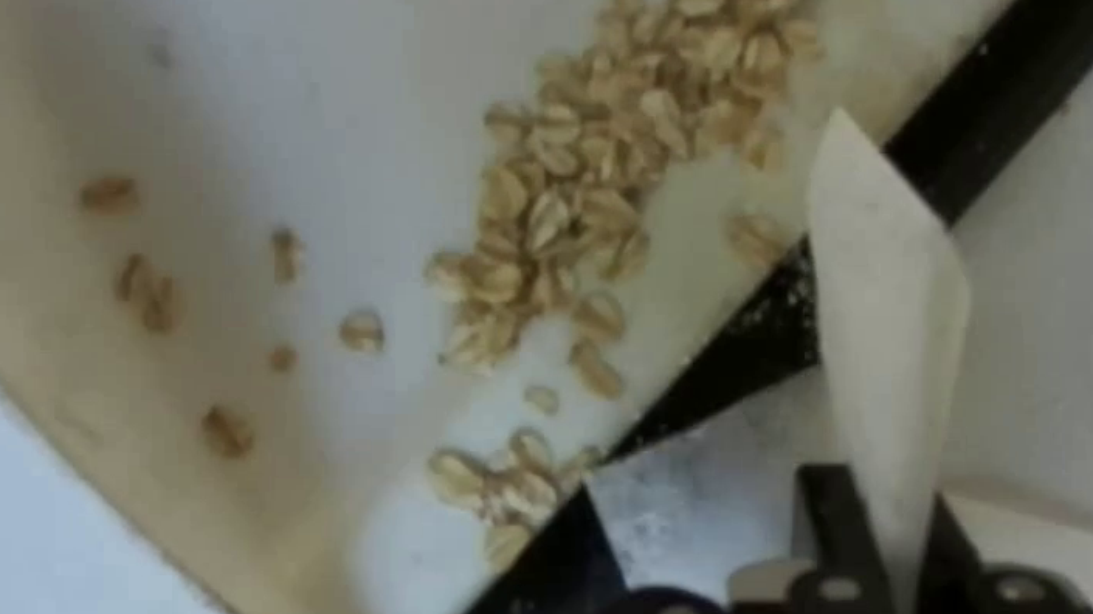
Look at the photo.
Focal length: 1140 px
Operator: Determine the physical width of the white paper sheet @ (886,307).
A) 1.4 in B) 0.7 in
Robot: B)
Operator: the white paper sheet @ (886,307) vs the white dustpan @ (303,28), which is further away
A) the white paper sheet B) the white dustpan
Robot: B)
